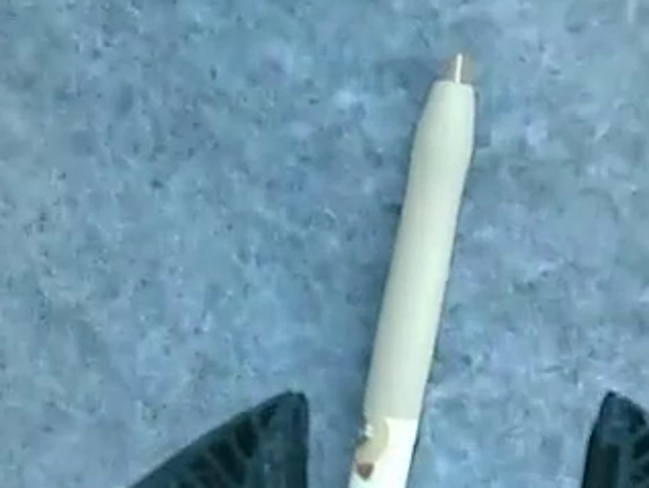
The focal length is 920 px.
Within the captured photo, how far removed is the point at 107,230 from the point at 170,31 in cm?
4.2

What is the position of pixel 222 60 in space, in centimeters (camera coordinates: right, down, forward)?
(-2.0, -3.7, 18.6)

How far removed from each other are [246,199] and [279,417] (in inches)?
2.79

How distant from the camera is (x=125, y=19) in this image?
0.19m

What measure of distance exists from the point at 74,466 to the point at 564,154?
0.12 metres

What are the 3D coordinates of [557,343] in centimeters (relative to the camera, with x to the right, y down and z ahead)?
(4.4, 1.9, 17.0)

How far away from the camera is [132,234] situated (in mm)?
190

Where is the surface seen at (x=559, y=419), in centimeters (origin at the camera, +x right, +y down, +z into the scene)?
(4.4, 3.3, 17.0)

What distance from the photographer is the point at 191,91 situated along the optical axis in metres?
0.19

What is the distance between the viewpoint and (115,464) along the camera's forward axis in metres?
0.19

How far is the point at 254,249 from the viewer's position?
7.24 inches

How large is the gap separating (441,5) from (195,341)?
0.08 m

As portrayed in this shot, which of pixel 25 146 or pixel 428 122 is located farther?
pixel 25 146

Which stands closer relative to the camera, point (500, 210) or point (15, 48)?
point (500, 210)

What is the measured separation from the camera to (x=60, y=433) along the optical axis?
0.19 metres

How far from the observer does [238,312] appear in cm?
18.4

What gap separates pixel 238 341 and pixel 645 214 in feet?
0.27

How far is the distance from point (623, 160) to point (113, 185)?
10.1 cm

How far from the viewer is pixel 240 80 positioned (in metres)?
0.18

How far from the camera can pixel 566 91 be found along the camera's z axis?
0.17 m
